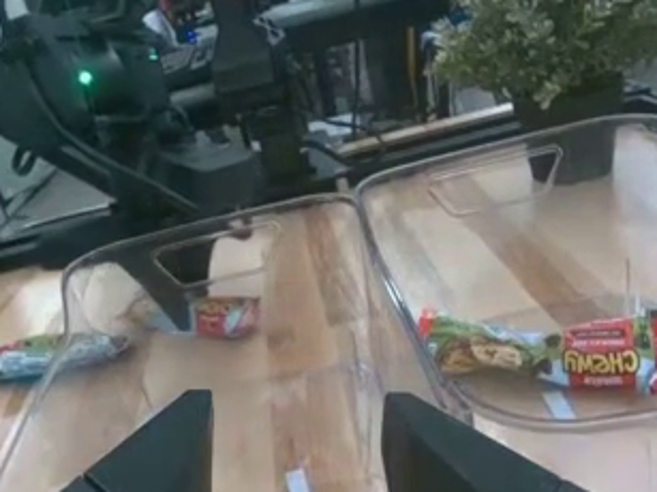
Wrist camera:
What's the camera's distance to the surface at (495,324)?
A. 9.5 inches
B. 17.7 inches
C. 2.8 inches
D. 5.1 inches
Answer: B.
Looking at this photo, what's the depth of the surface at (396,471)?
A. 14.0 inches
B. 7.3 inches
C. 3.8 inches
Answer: C.
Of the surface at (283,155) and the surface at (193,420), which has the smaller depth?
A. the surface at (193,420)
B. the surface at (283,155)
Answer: A.
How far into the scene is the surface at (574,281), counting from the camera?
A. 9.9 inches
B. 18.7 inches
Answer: B.
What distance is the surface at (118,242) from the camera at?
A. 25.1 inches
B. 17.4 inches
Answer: B.
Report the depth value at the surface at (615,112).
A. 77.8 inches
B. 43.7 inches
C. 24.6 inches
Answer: C.
